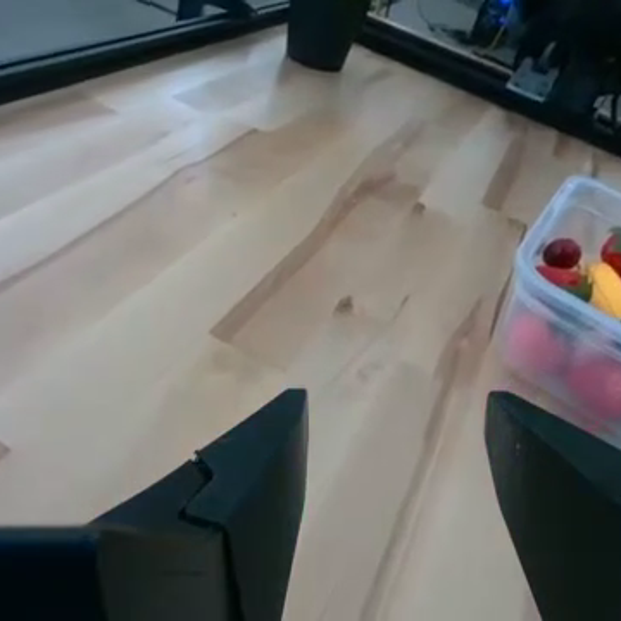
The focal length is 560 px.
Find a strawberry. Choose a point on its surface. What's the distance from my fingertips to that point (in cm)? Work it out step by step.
Where the fingertips would meet: pixel (400, 414), depth ≈ 11.0 cm
Strawberry: pixel (602, 370), depth ≈ 26.4 cm
Ahead = object depth - fingertip depth = 26.4 - 11.0 = 15.4 cm
Right of the fingertips ≈ 11.1 cm
Down from the fingertips ≈ 0.6 cm
Total distance = √(ahead² + right² + down²) = √(15.4² + 11.1² + 0.6²) = 19.0 cm
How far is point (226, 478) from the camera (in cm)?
6.9
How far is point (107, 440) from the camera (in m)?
0.21
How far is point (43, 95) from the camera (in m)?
0.36
